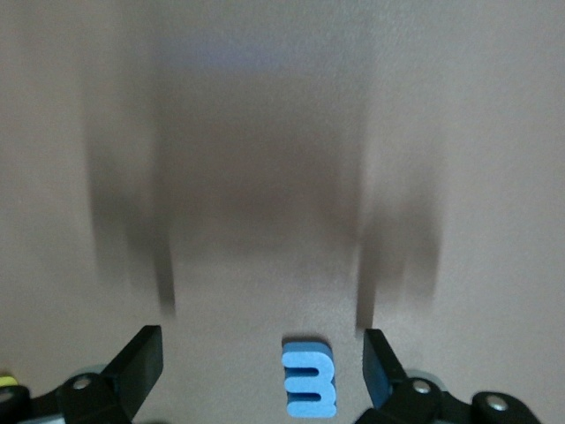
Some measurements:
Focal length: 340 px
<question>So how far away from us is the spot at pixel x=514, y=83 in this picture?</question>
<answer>12.6 cm</answer>
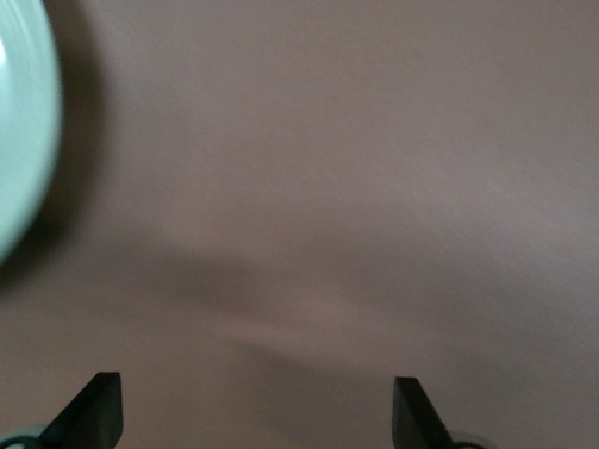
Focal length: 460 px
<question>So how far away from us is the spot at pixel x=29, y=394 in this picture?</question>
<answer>22.1 cm</answer>
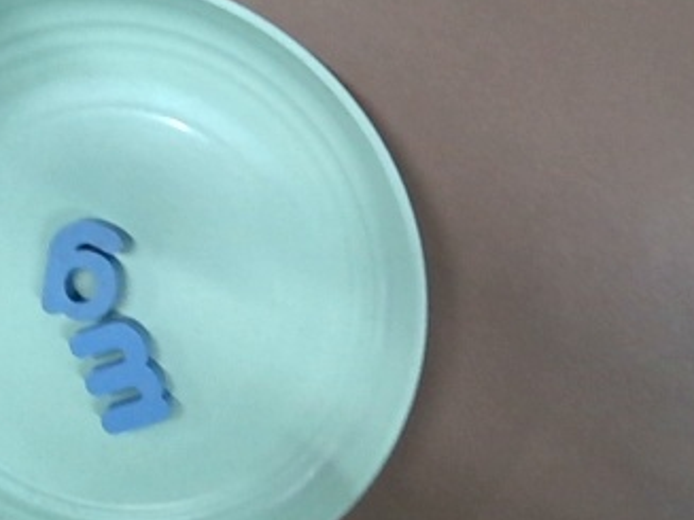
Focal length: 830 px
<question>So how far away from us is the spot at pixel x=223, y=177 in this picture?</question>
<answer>25.9 cm</answer>
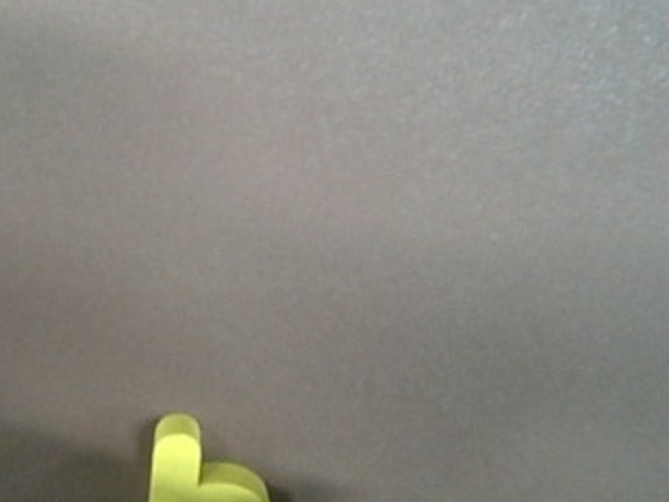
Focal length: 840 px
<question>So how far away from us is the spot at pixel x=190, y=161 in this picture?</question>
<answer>14.1 cm</answer>
